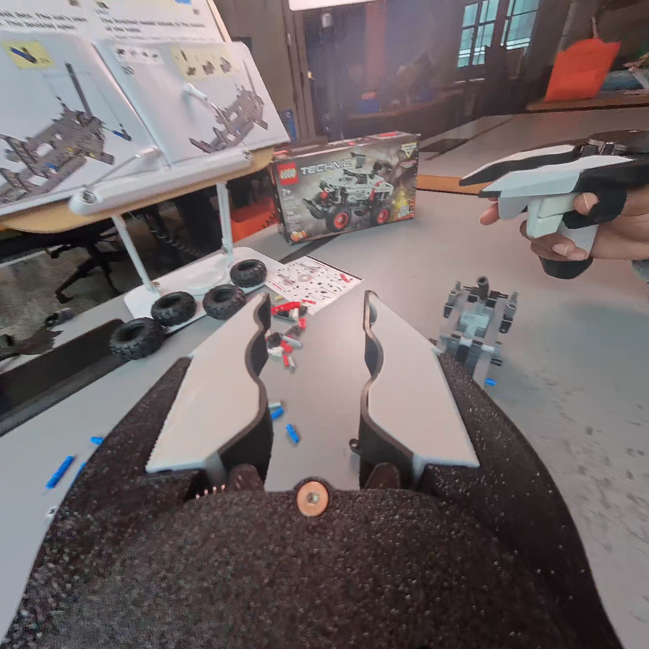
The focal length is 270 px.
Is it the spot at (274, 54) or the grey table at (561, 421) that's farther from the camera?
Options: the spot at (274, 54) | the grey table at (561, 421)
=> the spot at (274, 54)
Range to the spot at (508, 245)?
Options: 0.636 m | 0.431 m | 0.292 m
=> 0.431 m
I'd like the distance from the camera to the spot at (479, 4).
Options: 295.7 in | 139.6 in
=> 139.6 in
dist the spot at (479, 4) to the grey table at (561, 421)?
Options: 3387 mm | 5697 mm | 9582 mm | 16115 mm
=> 5697 mm
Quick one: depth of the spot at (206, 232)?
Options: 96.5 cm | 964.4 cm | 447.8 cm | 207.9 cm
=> 207.9 cm
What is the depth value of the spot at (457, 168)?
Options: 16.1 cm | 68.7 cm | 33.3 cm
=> 68.7 cm
